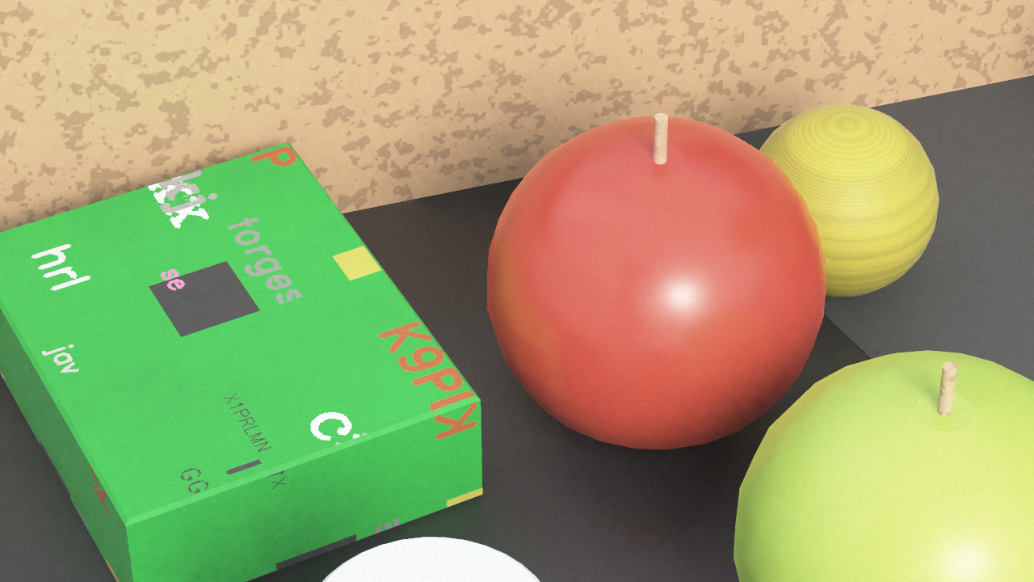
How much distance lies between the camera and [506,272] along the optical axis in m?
0.533

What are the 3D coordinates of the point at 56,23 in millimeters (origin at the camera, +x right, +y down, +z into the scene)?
(-91, -53, 560)

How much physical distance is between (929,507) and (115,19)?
0.200 m

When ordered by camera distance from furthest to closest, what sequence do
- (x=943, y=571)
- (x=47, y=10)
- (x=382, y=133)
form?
1. (x=382, y=133)
2. (x=47, y=10)
3. (x=943, y=571)

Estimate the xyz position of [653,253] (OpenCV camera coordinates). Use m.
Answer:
(0.025, -0.007, 0.517)

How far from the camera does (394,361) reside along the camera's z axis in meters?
0.537

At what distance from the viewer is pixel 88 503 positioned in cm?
53.1

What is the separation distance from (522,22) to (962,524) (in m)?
0.178

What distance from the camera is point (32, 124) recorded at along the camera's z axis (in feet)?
1.882

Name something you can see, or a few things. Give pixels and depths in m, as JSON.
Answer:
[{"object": "ball", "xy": [859, 191], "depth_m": 0.563}]

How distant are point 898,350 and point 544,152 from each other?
9.3cm

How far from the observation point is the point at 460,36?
0.592m

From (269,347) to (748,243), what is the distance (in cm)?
9.4

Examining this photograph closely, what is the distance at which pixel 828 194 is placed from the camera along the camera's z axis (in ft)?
1.850

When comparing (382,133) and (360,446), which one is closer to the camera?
(360,446)

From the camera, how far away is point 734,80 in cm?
62.3

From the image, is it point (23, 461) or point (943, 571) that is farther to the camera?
point (23, 461)

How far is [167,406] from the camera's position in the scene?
1.734 feet
